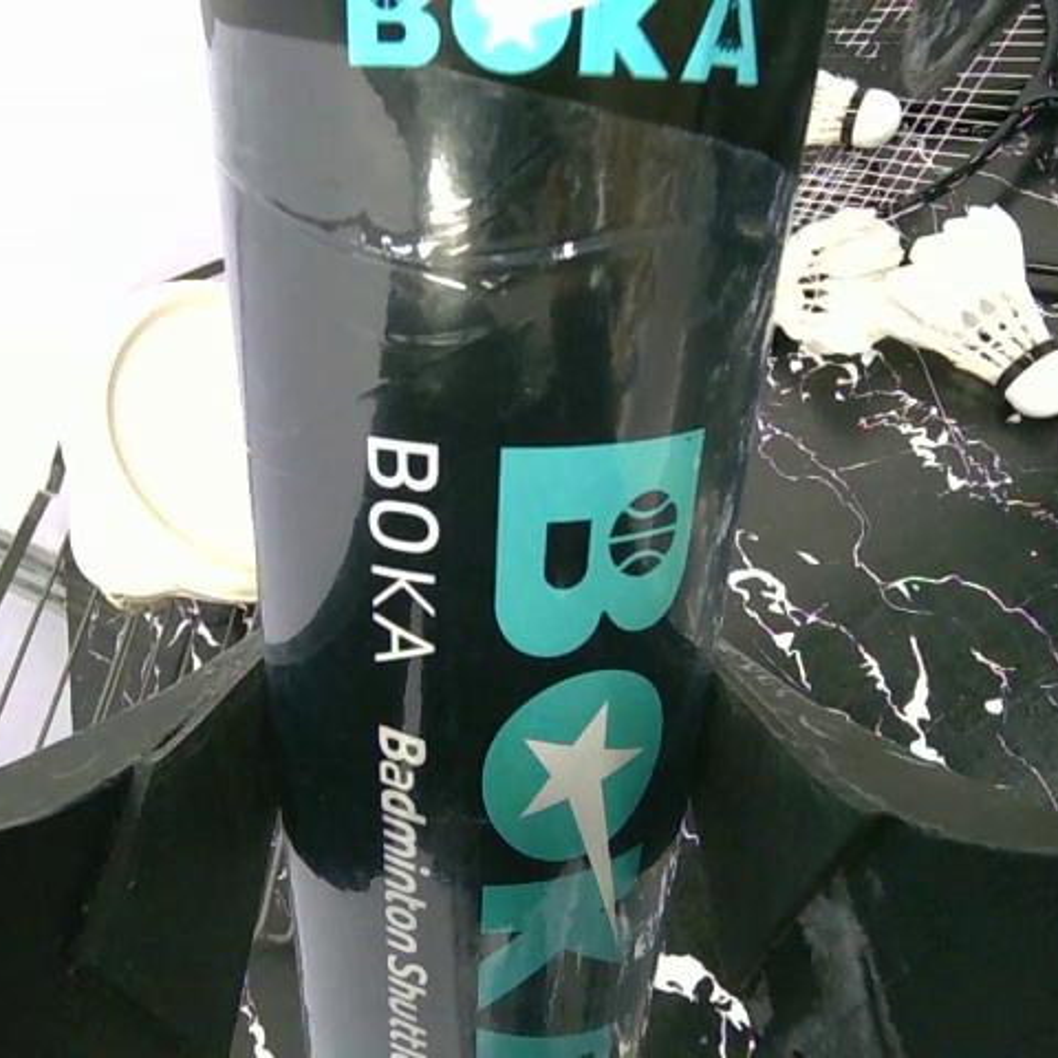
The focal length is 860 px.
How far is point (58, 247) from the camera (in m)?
0.562
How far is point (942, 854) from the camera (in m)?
0.060
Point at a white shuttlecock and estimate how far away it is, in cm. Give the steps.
Position in the image: (854, 115)
Endpoints: (851, 147), (861, 86)
Apparent span = √((861 − 851)² + (147 − 86)²) = 62 px
Physical span ≈ 2.9 cm
Distance = focal length × physical span / apparent span = 860 × 2.9 / 62 = 40.2 cm
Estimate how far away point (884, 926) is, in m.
0.068
